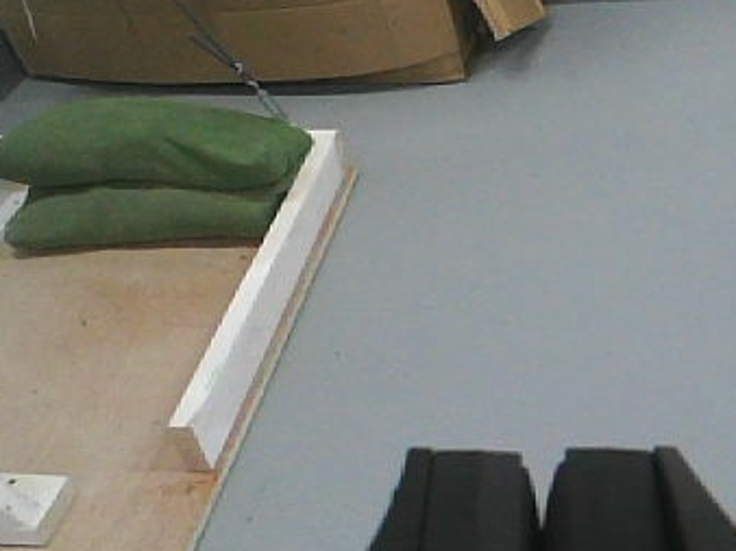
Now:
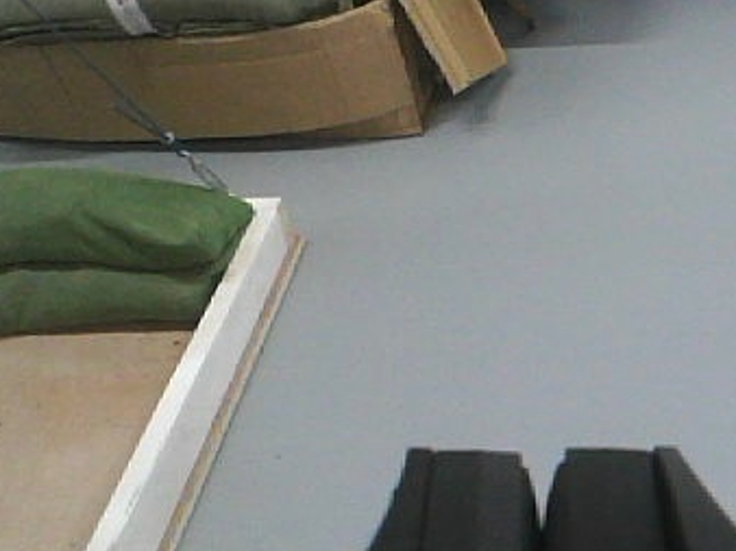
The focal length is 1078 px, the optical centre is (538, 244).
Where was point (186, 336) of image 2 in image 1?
[251, 251]
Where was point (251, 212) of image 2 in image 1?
[310, 141]
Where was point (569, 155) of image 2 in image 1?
[603, 99]
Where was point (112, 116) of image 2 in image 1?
[177, 60]
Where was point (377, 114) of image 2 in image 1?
[424, 60]
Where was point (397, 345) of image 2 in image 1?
[444, 261]
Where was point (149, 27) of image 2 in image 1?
out of view
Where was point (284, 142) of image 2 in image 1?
[336, 87]
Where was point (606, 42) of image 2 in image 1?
out of view
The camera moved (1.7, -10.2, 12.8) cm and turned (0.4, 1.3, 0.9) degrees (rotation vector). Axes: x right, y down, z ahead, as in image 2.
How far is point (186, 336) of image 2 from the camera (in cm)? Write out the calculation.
Same point in image 1: (251, 251)
Lens distortion: small
With the camera's turn undone = (251, 251) rotated by (-0.4, -1.3, -0.9) degrees = (225, 263)
Disparity in y = 263 - 336 = -73 px
Pixels from centre = 263 - 244 = 19 px
Depth = (focal length * move down - pixels from centre * move ahead) / disparity = (1078 * (-10.2) - 19 * 12.8) / (-73) = (-10995.6 - 243.2) / (-73) = -11238.8 / (-73) = 154.0 cm
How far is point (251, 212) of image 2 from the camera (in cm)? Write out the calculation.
Same point in image 1: (310, 141)
Lens distortion: small
With the camera's turn undone = (310, 141) rotated by (-0.4, -1.3, -0.9) degrees = (283, 152)
Disparity in y = 152 - 212 = -60 px
Pixels from centre = 152 - 244 = -92 px
Depth = (focal length * move down - pixels from centre * move ahead) / disparity = (1078 * (-10.2) - (-92) * 12.8) / (-60) = (-10995.6 - (-1177.6)) / (-60) = -9818 / (-60) = 163.6 cm
